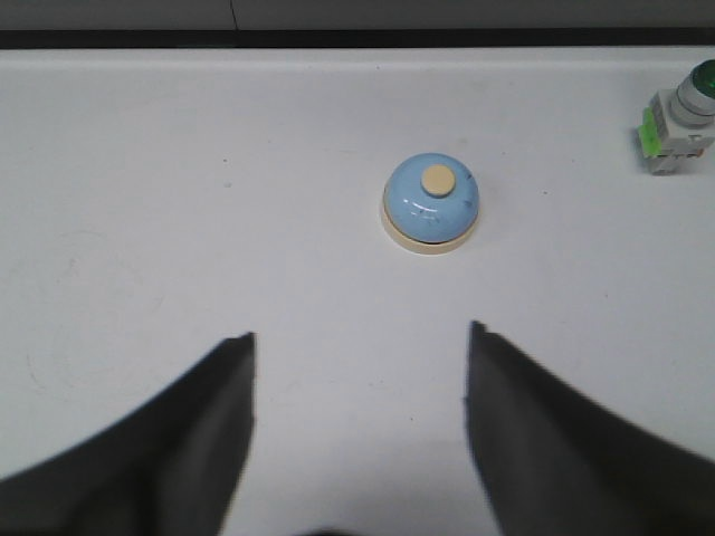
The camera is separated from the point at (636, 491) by 6.6 centimeters.
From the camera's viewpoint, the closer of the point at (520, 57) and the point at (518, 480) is the point at (518, 480).
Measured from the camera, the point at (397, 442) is 30.4 centimeters away.
